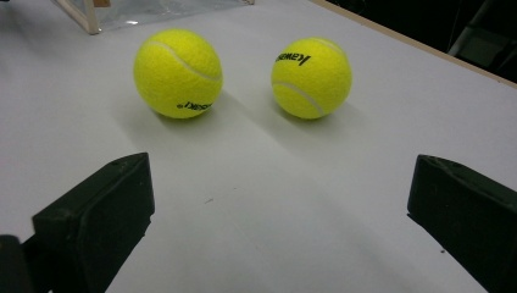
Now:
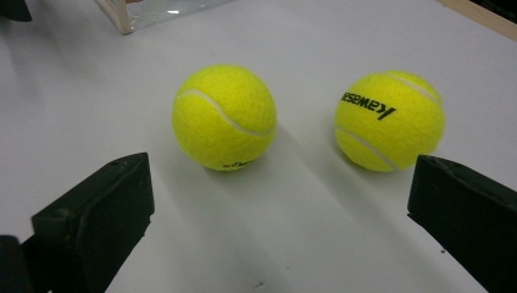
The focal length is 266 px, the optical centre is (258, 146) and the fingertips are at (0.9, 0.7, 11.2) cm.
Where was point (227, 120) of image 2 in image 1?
[179, 61]
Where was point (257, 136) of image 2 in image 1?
[205, 77]
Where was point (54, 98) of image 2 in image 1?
[22, 75]
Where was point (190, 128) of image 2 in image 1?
[149, 69]
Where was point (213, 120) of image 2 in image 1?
[168, 60]
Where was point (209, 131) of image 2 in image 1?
[164, 69]
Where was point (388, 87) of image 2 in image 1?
[305, 43]
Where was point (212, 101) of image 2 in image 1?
[167, 47]
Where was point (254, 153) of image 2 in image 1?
[203, 94]
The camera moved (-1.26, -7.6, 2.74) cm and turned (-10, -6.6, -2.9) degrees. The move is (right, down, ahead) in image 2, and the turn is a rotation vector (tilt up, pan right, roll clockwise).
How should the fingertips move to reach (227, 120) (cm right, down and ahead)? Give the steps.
Same point in image 1: (179, 61)
Lens distortion: small
Without the rotation = (179, 61) rotated by (10, 6.6, 2.9) degrees = (213, 6)
Disparity in y = 6 − 120 = -114 px
Pixels from centre = 6 − 146 = -140 px
Depth = (focal length × move down − pixels from centre × move ahead) ÷ disparity = (266 × (-7.6) − (-140) × 2.74) ÷ (-114) = (-2021.6 − (-383.6)) ÷ (-114) = -1638 ÷ (-114) = 14.4 cm
Right of the camera = (x − centre x) × depth ÷ focal length = (227 − 258) × 14.4 ÷ 266 = -1.7 cm
Down from the camera = (y − centre y) × depth ÷ focal length = (120 − 146) × 14.4 ÷ 266 = -1.4 cm
From the fingertips = (right, down, depth) − fingertips = (-1.7, -1.4, 14.4) − (0.9, 0.7, 11.2) = (-2.6, -2.1, 3.2) cm
Is that point where the fingertips would close? no
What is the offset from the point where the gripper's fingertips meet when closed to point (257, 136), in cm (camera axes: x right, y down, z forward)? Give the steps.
Same point in image 1: (205, 77)
Lens distortion: small
Without the rotation = (205, 77) rotated by (10, 6.6, 2.9) degrees = (239, 24)
Disparity in y = 24 − 136 = -112 px
Pixels from centre = 24 − 146 = -122 px
Depth = (focal length × move down − pixels from centre × move ahead) ÷ disparity = (266 × (-7.6) − (-122) × 2.74) ÷ (-112) = (-2021.6 − (-334.28)) ÷ (-112) = -1687.32 ÷ (-112) = 15.1 cm
Right of the camera = (x − centre x) × depth ÷ focal length = (257 − 258) × 15.1 ÷ 266 = -0.1 cm
Down from the camera = (y − centre y) × depth ÷ focal length = (136 − 146) × 15.1 ÷ 266 = -0.6 cm
From the fingertips = (right, down, depth) − fingertips = (-0.1, -0.6, 15.1) − (0.9, 0.7, 11.2) = (-1.0, -1.3, 3.9) cm
Is that point where the fingertips would close? no
